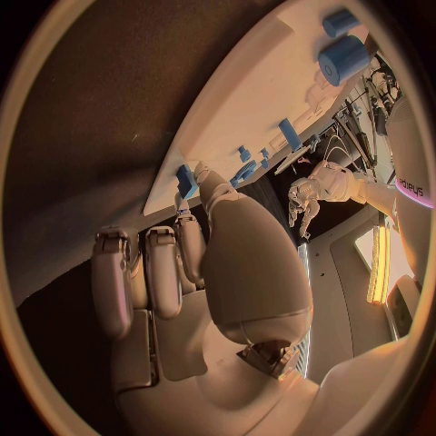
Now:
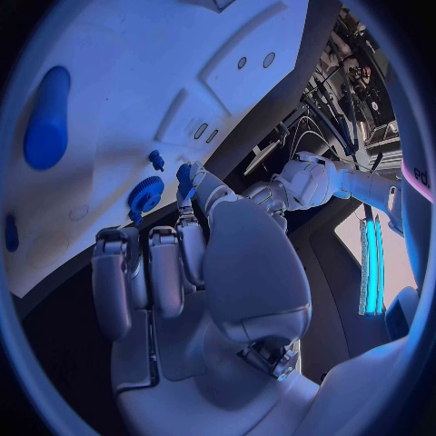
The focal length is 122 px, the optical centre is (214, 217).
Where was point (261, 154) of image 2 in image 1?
[292, 157]
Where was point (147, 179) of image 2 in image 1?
[252, 160]
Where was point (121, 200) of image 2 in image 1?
[238, 168]
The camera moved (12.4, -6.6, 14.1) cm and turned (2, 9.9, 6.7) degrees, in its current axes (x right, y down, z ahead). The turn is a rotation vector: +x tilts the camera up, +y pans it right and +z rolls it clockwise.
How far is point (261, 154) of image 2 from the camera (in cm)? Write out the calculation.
Match in image 1: (292, 157)
Lens distortion: too large to triangulate
Depth ≈ 141.6 cm
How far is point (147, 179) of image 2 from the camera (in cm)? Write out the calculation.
Match in image 1: (252, 160)
Lens distortion: too large to triangulate
Depth ≈ 15.3 cm
